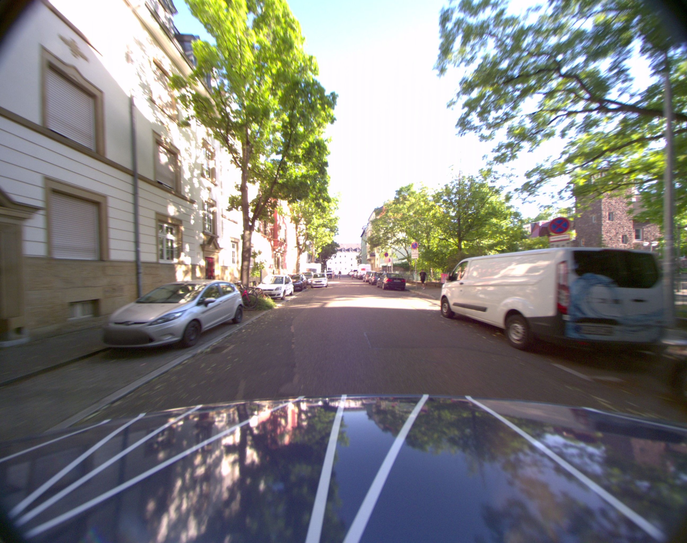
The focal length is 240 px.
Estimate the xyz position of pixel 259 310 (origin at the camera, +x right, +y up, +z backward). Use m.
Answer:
(-3.66, -1.55, -10.38)

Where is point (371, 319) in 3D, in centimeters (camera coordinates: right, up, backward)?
(92, -154, -832)

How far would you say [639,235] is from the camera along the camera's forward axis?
34723 mm

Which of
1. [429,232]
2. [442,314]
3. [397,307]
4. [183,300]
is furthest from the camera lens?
[429,232]

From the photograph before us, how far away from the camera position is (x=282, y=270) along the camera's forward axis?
29276 mm

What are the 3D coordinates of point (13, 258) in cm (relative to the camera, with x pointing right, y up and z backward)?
(-717, 35, -522)

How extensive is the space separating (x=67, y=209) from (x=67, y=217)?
0.22 meters

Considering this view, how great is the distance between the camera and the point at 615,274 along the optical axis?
3.79 meters

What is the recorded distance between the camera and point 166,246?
10501 millimetres

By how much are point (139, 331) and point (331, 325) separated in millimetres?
4515

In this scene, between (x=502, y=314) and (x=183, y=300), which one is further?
(x=183, y=300)

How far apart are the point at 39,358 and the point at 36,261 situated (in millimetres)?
2336

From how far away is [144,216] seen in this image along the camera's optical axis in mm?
8816

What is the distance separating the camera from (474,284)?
634 centimetres

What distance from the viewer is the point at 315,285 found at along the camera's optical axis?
76.3 ft

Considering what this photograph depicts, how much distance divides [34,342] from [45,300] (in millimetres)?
974

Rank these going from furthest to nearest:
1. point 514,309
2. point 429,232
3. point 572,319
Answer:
point 429,232, point 514,309, point 572,319

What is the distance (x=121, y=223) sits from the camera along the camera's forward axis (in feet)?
25.8

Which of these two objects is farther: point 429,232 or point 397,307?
point 429,232

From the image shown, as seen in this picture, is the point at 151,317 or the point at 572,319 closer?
the point at 572,319

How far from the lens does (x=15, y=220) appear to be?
5.17 meters

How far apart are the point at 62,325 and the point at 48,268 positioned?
145 centimetres

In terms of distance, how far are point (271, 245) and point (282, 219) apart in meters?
4.67
